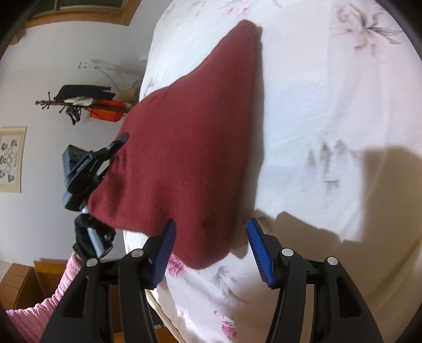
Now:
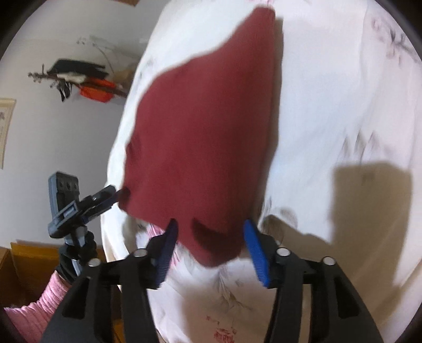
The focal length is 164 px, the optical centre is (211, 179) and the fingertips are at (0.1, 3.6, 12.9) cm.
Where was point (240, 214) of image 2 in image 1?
[225, 217]
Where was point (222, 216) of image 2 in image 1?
[209, 218]
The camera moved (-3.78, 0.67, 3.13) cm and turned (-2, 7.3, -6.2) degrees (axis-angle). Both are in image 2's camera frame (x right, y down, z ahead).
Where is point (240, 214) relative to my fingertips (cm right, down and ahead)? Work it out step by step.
Match in image 1: (225, 217)
Lens distortion: small
With the camera's turn undone = (225, 217) rotated by (2, -7.3, 6.2) degrees = (200, 211)
Disparity in x = 200 - 240 = -40 px
Pixels from centre = 200 - 211 = -11 px
Depth = (focal length · move right - pixels from centre · move ahead) / disparity = (164 · (-3.78) - (-11) · 3.13) / (-40) = (-619.92 - (-34.43)) / (-40) = -585.49 / (-40) = 14.6 cm
Right of the camera = (x - centre x) · depth / focal length = (240 - 211) · 14.6 / 164 = 2.6 cm
Down from the camera = (y - centre y) · depth / focal length = (214 - 179) · 14.6 / 164 = 3.1 cm
Offset = (right, down, depth) - fingertips = (2.6, 3.1, 14.6) - (0.1, 3.6, 12.9) = (2.5, -0.5, 1.7) cm
Is that point where the fingertips would close? no
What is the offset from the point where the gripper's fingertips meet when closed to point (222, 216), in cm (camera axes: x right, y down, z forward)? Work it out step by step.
Match in image 1: (209, 218)
Lens distortion: small
With the camera's turn undone = (209, 218) rotated by (2, -7.3, 6.2) degrees = (184, 211)
Disparity in x = 184 - 222 = -38 px
Pixels from centre = 184 - 211 = -27 px
Depth = (focal length · move right - pixels from centre · move ahead) / disparity = (164 · (-3.78) - (-27) · 3.13) / (-38) = (-619.92 - (-84.51)) / (-38) = -535.41 / (-38) = 14.1 cm
Right of the camera = (x - centre x) · depth / focal length = (222 - 211) · 14.1 / 164 = 0.9 cm
Down from the camera = (y - centre y) · depth / focal length = (216 - 179) · 14.1 / 164 = 3.2 cm
Offset = (right, down, depth) - fingertips = (0.9, 3.2, 14.1) - (0.1, 3.6, 12.9) = (0.8, -0.4, 1.2) cm
Is that point where the fingertips would close? maybe
